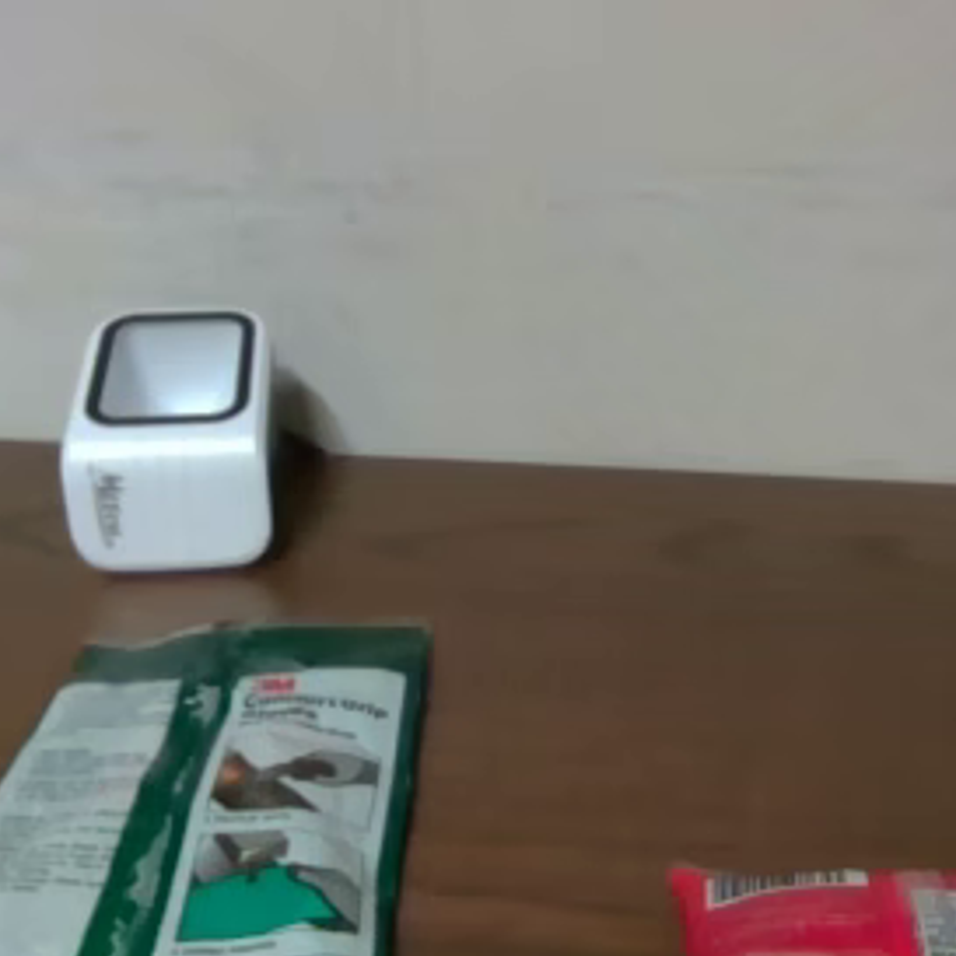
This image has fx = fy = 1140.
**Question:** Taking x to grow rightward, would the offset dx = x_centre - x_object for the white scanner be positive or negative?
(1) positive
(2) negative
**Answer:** (1) positive

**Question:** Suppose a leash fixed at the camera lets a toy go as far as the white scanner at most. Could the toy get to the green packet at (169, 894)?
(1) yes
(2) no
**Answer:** (1) yes

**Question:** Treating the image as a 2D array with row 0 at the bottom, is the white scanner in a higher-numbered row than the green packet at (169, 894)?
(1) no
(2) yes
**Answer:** (2) yes

